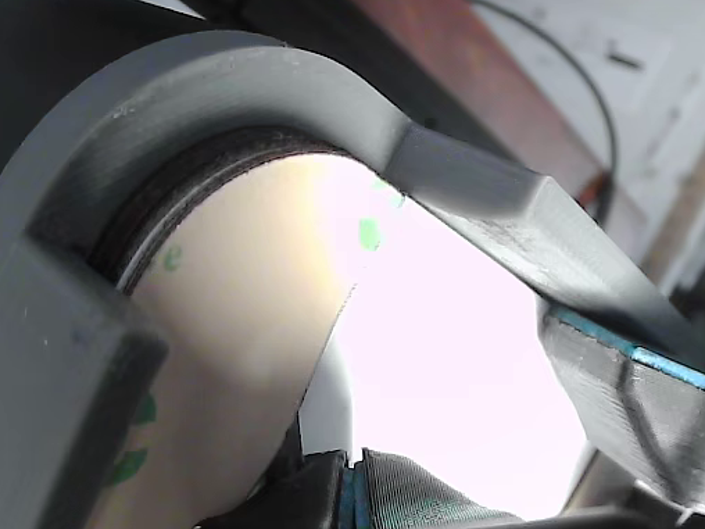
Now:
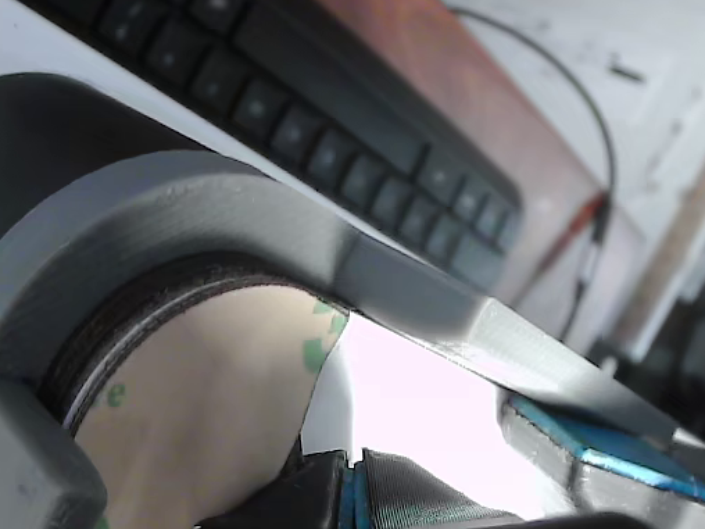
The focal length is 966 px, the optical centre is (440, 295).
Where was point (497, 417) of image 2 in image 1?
[538, 330]
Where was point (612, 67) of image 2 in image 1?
[610, 54]
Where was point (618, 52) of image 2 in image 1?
[616, 39]
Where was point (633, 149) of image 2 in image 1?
[631, 135]
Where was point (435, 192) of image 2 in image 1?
hidden
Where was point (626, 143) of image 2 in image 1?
[624, 129]
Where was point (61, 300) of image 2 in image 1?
[118, 163]
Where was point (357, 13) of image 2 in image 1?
out of view
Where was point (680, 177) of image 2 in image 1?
[679, 162]
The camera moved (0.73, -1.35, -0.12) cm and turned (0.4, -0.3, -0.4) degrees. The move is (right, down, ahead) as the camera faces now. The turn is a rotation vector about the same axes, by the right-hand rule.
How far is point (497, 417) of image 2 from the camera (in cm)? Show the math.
Match in image 1: (538, 330)
Lens distortion: small
Corrected for the turn = (538, 330) rotated by (-0.4, 0.3, 0.4) degrees = (543, 337)
Disparity in y = 337 - 417 = -80 px
Pixels from centre = 337 - 295 = 42 px
Depth = (focal length × move down - pixels from centre × move ahead) / disparity = (966 × (-1.35) - 42 × (-0.12)) / (-80) = (-1304.1 - (-5.04)) / (-80) = -1299.06 / (-80) = 16.2 cm
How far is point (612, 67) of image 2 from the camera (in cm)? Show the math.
Match in image 1: (610, 54)
Lens distortion: too large to triangulate
Depth ≈ 180.3 cm
